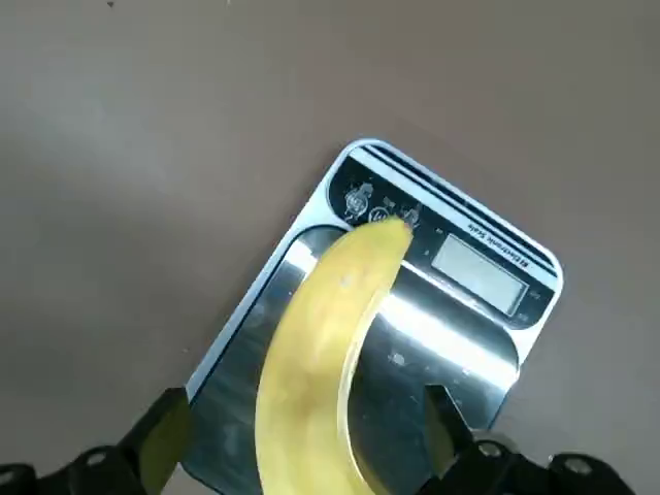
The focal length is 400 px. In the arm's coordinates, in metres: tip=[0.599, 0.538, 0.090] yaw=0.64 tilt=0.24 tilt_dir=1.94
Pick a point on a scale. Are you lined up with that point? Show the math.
Scale: at (464, 314)
Going straight down, the gripper lands at: (309, 383)
Gap right in the image ≈ 0.083 m
Gap up in the image ≈ 0.026 m
Image right, in the arm's axes = (cos(yaw), sin(yaw)) = (cos(0.64), sin(0.64)) = (0.802, 0.597)
Image up, in the arm's axes = (-sin(yaw), cos(yaw)) = (-0.597, 0.802)
Move = gap right · image right + gap up · image up = 0.083 · (0.802, 0.597) + 0.026 · (-0.597, 0.802) = (0.051, 0.070) m
Goal = tip + move = (0.599, 0.538) + (0.051, 0.070) = (0.650, 0.608) m
Distance to move = √(0.051² + 0.070²) = 0.087 m
Lined up (within 0.02 m)? 0.087 ≥ 0.02, so no
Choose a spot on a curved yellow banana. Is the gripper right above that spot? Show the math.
Curved yellow banana: at (305, 458)
Going straight down, the gripper lands at: (309, 383)
Gap right in the image ≈ -0.001 m
Gap up in the image ≈ -0.030 m
Image right, in the arm's axes = (cos(yaw), sin(yaw)) = (cos(0.64), sin(0.64)) = (0.802, 0.597)
Image up, in the arm's axes = (-sin(yaw), cos(yaw)) = (-0.597, 0.802)
Move = gap right · image right + gap up · image up = -0.001 · (0.802, 0.597) + (-0.030) · (-0.597, 0.802) = (0.017, -0.025) m
Goal = tip + move = (0.599, 0.538) + (0.017, -0.025) = (0.616, 0.513) m
Distance to move = √(0.017² + (-0.025)²) = 0.030 m
Lined up (within 0.02 m)? 0.030 ≥ 0.02, so no
